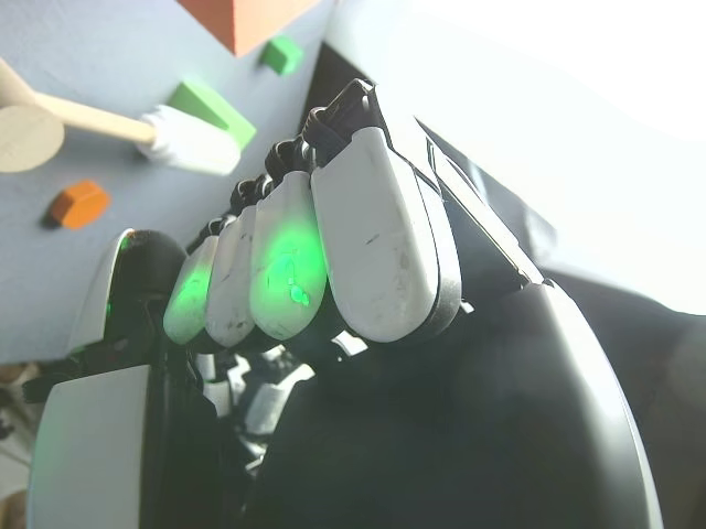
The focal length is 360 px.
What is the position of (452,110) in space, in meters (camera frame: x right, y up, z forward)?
(0.133, 0.302, 0.642)

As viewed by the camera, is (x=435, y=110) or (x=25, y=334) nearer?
(x=25, y=334)

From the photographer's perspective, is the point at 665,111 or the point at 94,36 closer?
the point at 94,36

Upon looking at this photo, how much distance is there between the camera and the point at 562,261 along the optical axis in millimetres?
788

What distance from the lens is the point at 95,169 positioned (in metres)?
0.35

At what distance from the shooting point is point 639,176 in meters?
0.61

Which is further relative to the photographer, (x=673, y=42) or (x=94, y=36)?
(x=673, y=42)

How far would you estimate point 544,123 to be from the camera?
23.83 inches

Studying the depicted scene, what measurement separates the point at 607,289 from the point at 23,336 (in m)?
1.03

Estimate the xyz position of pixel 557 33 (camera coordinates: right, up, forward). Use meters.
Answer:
(0.258, 0.356, 0.515)

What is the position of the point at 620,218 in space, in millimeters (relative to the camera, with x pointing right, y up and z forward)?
(452, 117, 674)

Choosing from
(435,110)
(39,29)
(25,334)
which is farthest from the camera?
(435,110)

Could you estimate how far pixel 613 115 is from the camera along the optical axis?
56.1cm

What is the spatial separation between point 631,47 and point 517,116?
0.17m

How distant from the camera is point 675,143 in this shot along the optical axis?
21.80 inches

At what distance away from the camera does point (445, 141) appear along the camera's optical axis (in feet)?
2.25

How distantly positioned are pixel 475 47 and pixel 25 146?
1.929 feet

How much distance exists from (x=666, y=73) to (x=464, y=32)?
291mm

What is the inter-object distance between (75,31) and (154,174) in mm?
233

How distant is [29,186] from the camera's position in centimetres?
29.5

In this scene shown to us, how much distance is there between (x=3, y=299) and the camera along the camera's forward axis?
0.38 metres

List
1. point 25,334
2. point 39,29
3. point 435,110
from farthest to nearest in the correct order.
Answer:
point 435,110, point 25,334, point 39,29

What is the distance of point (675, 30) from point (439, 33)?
1.039 feet
